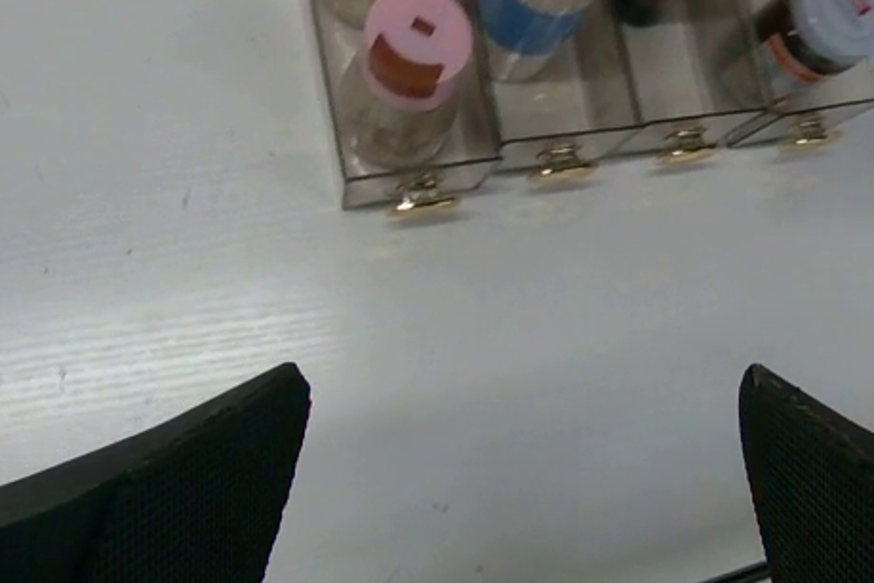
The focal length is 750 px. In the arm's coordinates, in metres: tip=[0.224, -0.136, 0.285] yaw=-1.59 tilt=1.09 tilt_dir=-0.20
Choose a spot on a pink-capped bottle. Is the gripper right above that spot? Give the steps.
Pink-capped bottle: pixel (398, 94)
Where the gripper would land: (379, 403)
Error right in the picture ≈ -0.008 m, after correcting for the viewing angle (in raw pixels, the point is right of the landing spot)
Error up in the picture ≈ 0.135 m
Picture right, in the arm's axes = (cos(yaw), sin(yaw)) = (cos(-1.59), sin(-1.59)) = (-0.019, -1.000)
Picture up, in the arm's axes = (-sin(yaw), cos(yaw)) = (1.000, -0.019)
Move = error right × picture right + error up × picture up = -0.008 × (-0.019, -1.000) + 0.135 × (1.000, -0.019) = (0.135, 0.005) m
Goal = tip + move = (0.224, -0.136) + (0.135, 0.005) = (0.359, -0.131) m
Length of the move = √(0.135² + 0.005²) = 0.135 m
Lined up (within 0.02 m)? 0.135 ≥ 0.02, so no
